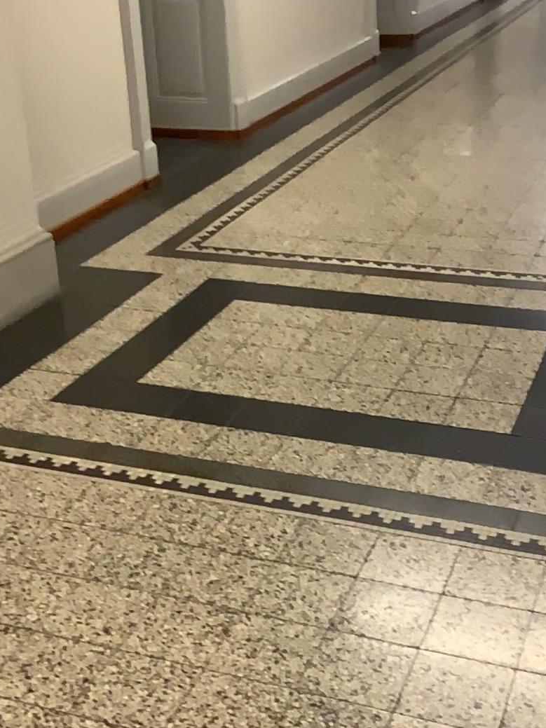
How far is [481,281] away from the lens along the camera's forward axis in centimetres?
432

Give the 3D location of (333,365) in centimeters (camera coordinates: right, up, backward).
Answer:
(20, 0, -367)

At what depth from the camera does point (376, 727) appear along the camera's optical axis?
2.11 metres

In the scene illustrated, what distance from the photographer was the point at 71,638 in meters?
2.40

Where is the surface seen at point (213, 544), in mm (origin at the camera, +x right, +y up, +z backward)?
(-146, -439, -2721)

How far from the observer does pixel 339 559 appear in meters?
2.64

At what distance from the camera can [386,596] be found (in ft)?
8.20

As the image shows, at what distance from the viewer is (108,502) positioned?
9.59 feet

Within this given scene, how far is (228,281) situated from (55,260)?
79 centimetres

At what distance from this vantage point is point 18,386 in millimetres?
3618

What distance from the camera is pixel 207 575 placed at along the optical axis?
2.60 metres

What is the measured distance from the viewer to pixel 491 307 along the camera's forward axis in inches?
161

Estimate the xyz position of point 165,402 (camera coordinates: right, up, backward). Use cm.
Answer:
(-33, -12, -347)
